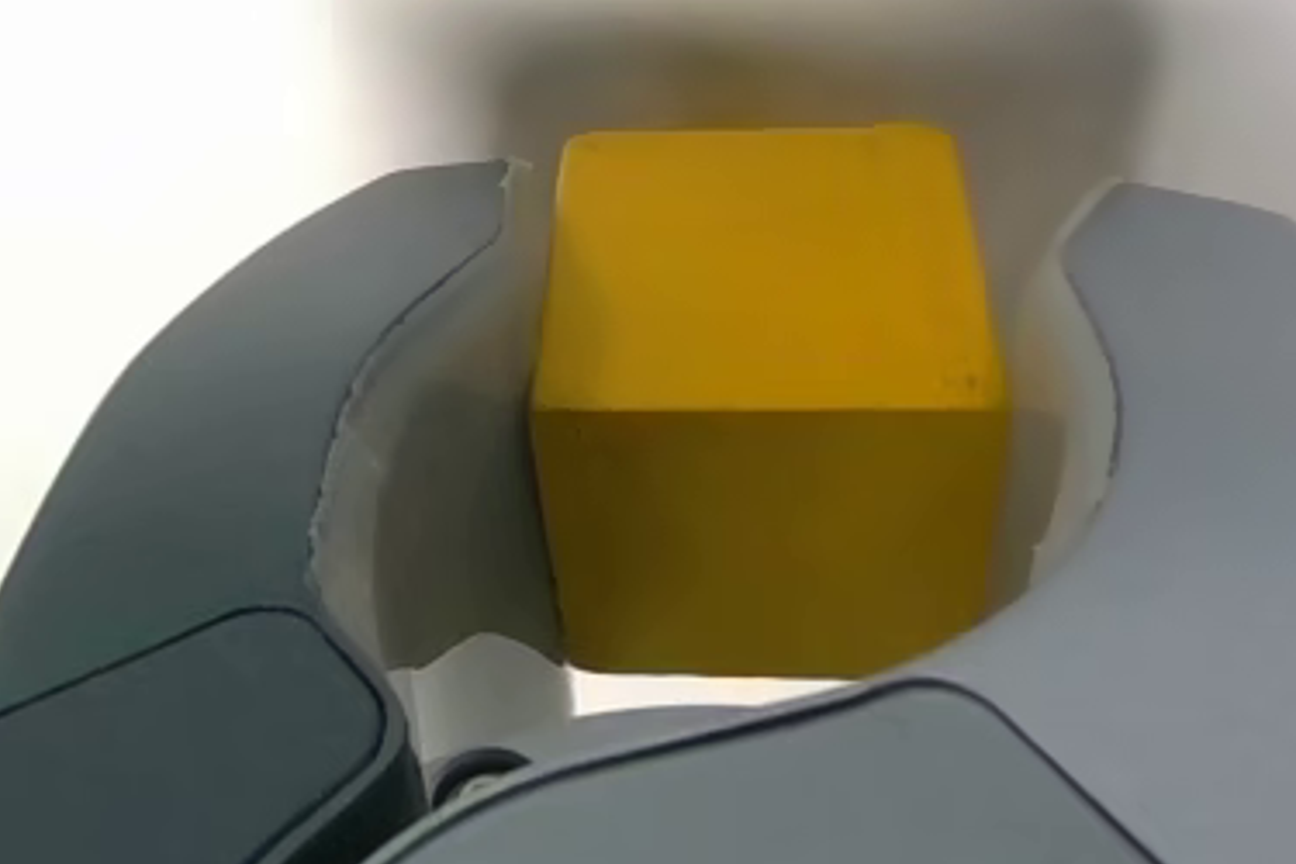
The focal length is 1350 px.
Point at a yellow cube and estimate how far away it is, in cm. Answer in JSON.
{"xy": [775, 399], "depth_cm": 10.8}
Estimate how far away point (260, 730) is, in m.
0.07
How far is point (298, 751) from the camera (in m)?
0.07
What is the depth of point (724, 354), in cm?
11.2
